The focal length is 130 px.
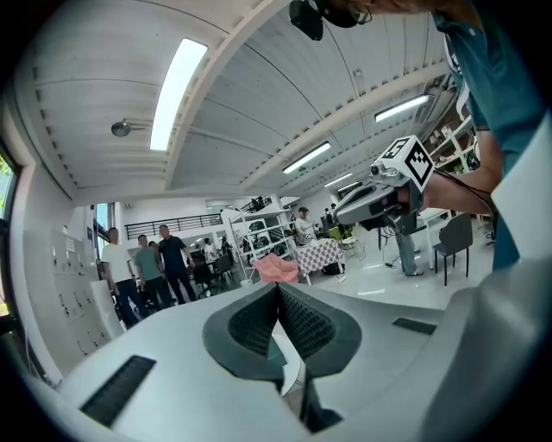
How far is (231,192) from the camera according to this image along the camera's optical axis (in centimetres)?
425.9

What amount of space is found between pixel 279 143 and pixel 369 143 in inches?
150.38

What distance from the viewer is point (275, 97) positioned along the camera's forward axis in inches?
66.79

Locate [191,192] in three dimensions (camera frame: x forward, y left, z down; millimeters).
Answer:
(3208, 2396, -750)

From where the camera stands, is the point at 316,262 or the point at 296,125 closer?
the point at 296,125

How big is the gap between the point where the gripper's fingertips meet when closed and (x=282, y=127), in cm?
313.0

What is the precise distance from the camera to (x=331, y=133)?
3094 millimetres

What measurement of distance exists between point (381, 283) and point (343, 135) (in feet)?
13.024

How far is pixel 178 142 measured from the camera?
64.73 inches

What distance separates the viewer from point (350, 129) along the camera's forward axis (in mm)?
3071

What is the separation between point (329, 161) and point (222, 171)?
4.017m

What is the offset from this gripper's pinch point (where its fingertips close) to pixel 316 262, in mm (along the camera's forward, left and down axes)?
(2926, -935, 1018)

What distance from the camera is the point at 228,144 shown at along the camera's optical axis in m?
2.472

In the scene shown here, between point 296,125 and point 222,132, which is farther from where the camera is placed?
point 296,125

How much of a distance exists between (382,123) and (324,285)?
5.029 m

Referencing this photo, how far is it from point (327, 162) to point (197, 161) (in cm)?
458.3

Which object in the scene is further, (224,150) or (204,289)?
(204,289)

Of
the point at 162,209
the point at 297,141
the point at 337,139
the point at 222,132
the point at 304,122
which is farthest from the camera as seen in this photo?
the point at 162,209

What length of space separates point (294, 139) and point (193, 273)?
4.772 m

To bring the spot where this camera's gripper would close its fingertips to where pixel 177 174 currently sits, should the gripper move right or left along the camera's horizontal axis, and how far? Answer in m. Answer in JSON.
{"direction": "left", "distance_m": 2.482}

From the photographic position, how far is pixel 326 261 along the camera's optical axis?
3.052m

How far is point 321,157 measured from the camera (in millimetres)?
4438

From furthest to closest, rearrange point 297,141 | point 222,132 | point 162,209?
1. point 162,209
2. point 297,141
3. point 222,132

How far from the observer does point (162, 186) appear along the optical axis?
8.387 feet

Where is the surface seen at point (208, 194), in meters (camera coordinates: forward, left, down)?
(3.762, 2.153, -0.762)

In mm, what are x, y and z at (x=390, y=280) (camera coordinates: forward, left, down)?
(1840, -2084, 1147)

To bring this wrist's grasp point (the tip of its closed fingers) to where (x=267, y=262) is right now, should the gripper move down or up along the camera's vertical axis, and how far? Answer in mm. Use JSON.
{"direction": "down", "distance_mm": 1086}
